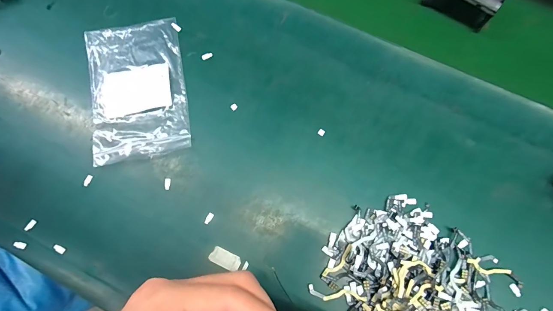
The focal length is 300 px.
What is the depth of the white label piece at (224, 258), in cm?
28.2
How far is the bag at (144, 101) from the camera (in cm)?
31.9
